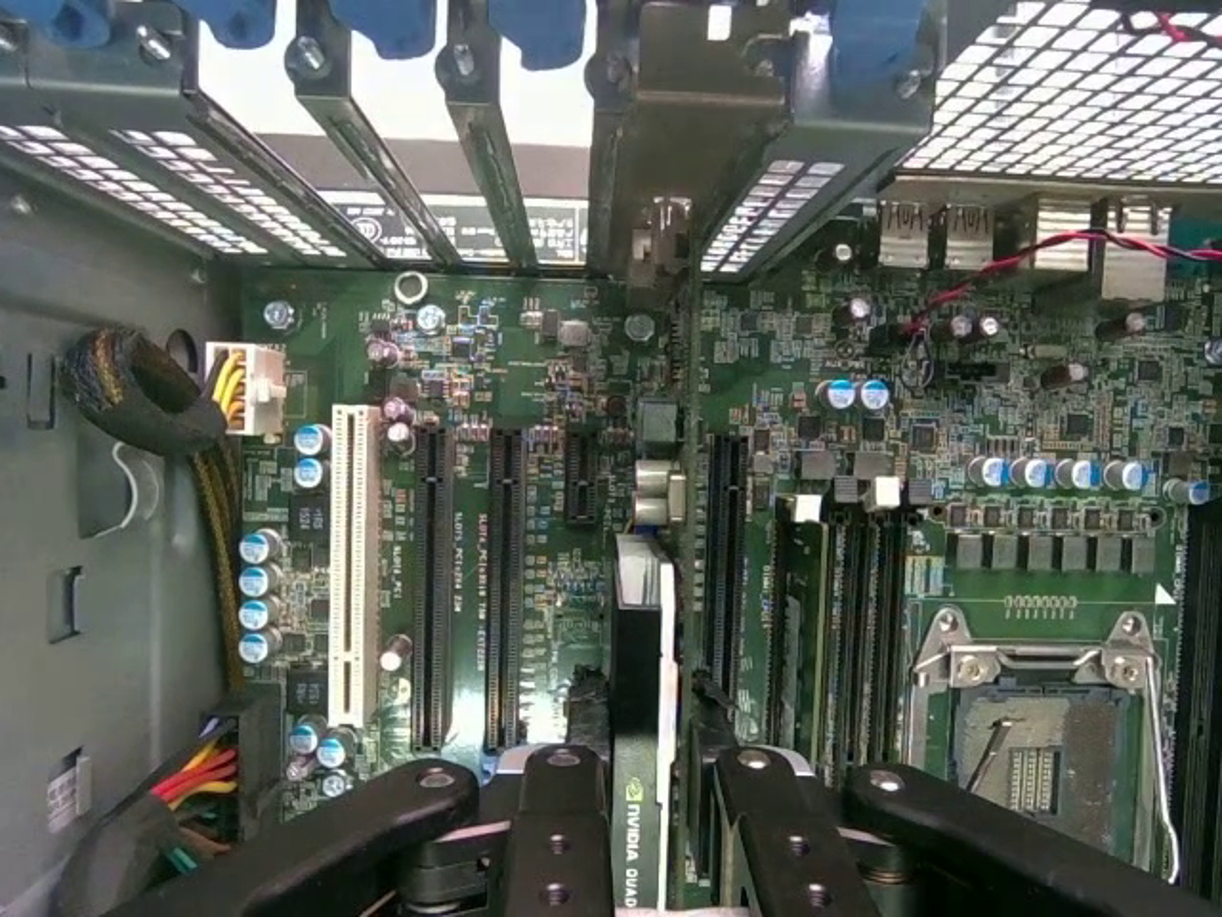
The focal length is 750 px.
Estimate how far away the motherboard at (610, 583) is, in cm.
21.6
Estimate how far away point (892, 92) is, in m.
0.102
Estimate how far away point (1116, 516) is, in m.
0.219
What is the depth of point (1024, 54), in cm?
11.4
